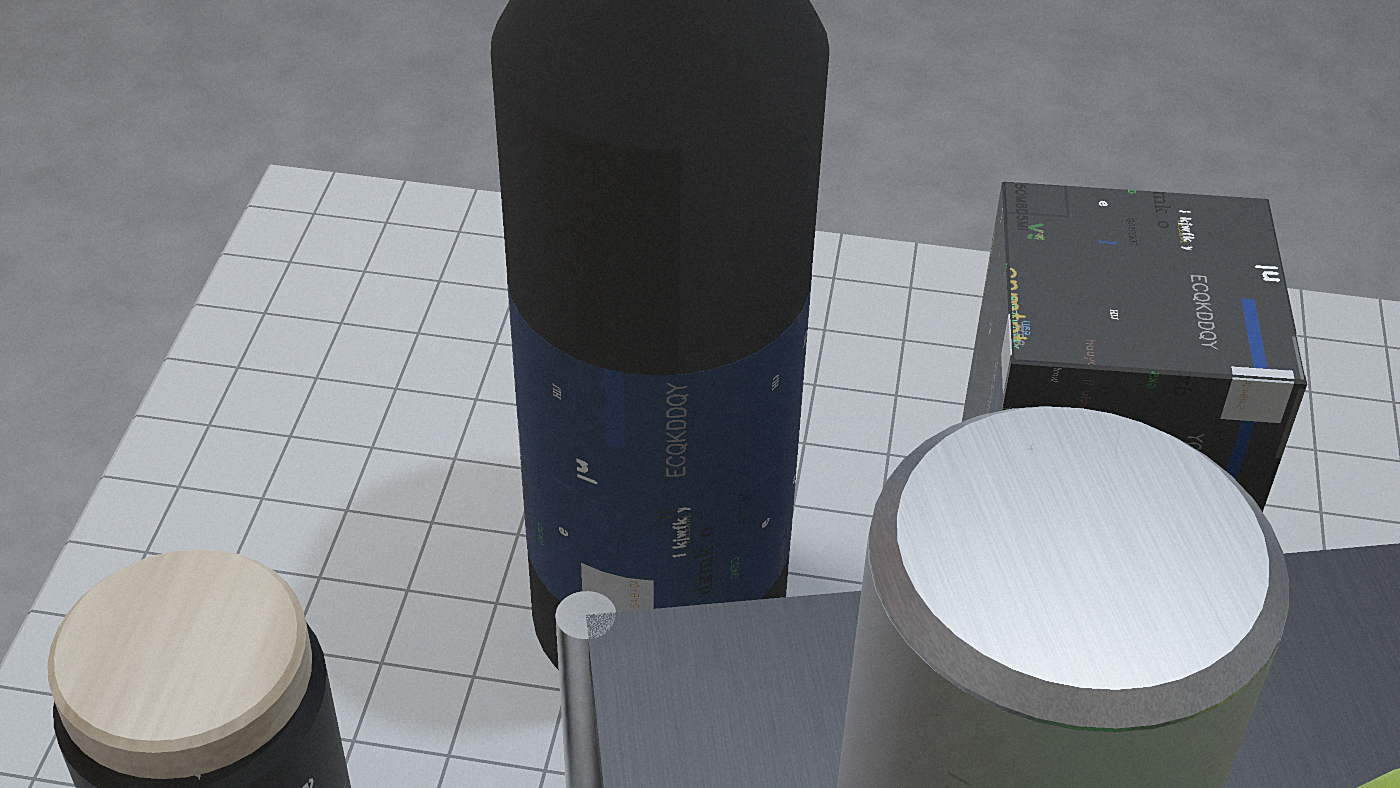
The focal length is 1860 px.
The jar @ (193, 680) is how far from the spot at (690, 419), in cm?
=> About 15.3cm.
The spot at (987, 299) is how far from the spot at (203, 692), in cm?
=> About 22.8cm.
The spot at (1274, 599) is how far from the spot at (135, 419), in cm?
=> About 51.9cm.
The spot at (208, 617) is how far from the spot at (745, 22), in cm?
=> About 19.8cm.
Tell me the distance between the camera and the jar @ (193, 680). Report lengths in cm.
=> Somewhere near 45.0cm.
Let me know whether the spot at (208, 617) is farther from the camera than 30cm.
=> Yes.
Where along the depth axis is the spot at (1274, 599), counting from the camera, in cm?
=> 28.6cm, roughly.
depth of the spot at (987, 299)
Report lengths in cm.
=> Maybe 50.8cm.
